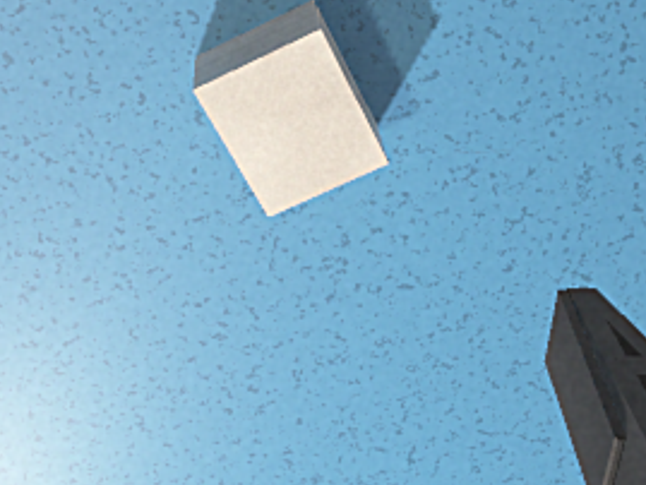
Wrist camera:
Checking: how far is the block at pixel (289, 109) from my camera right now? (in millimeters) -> 235 mm or so.
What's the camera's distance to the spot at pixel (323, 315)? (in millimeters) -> 297 mm or so.
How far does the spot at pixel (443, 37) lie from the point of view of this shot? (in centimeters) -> Depth: 25.0 cm.
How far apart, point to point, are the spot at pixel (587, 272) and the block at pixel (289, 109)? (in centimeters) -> About 11.4 cm.
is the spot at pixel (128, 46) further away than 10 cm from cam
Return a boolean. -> true
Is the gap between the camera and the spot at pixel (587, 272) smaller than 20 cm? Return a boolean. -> false
